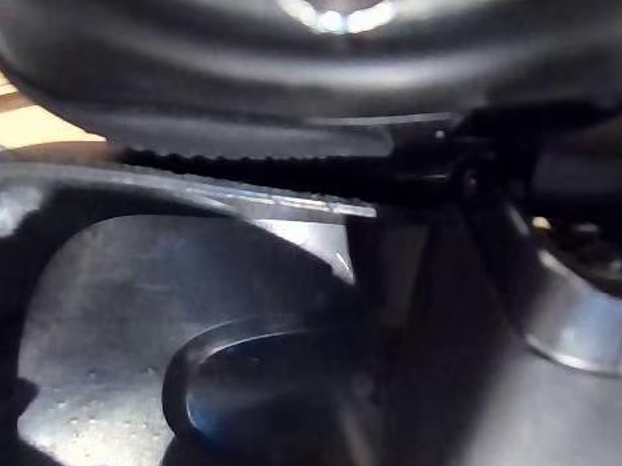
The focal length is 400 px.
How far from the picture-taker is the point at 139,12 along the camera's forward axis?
0.156 ft

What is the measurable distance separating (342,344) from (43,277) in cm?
8.5

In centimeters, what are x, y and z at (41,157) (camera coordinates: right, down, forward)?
(-5.0, -1.4, 7.9)

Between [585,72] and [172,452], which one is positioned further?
[172,452]

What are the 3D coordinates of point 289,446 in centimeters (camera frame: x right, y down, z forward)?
(-0.7, 6.8, 12.6)

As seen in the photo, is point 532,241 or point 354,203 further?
point 354,203

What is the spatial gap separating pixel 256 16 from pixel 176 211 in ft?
0.219

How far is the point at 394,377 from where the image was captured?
102mm

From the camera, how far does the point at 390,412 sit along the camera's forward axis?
0.093 meters

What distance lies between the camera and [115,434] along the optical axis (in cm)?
13.0

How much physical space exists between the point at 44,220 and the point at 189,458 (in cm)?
8.5

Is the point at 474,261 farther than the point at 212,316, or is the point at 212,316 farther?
the point at 212,316

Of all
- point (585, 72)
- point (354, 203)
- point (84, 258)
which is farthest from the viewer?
point (84, 258)

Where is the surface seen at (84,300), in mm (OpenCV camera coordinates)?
(-63, 19, 115)

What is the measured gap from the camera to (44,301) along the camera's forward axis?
11.6 centimetres

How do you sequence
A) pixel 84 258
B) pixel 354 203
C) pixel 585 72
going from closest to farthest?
pixel 585 72 → pixel 354 203 → pixel 84 258

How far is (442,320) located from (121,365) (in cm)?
10.2

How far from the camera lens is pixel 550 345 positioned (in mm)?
45

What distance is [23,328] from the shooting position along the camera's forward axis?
4.63 inches

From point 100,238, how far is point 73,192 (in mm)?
14

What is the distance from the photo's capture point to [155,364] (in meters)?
0.123

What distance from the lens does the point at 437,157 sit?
0.062m

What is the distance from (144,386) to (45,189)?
65mm
